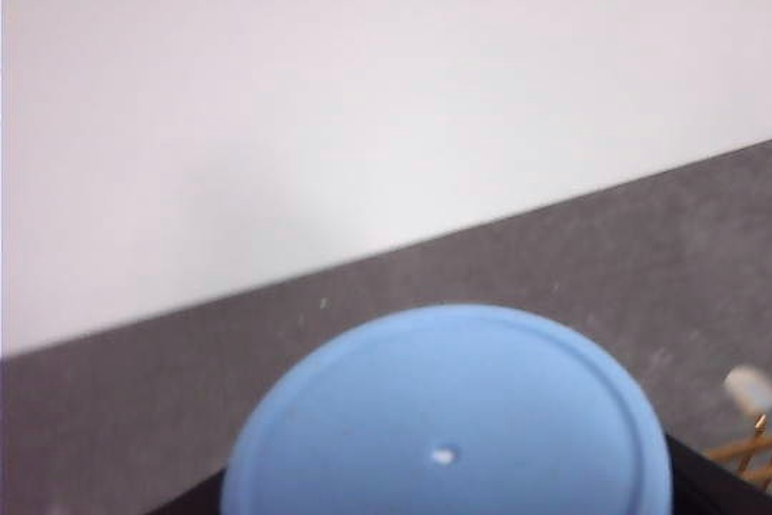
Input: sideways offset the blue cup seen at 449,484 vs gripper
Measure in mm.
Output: 2 mm to the left.
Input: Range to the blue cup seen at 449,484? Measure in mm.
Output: Approximately 83 mm.
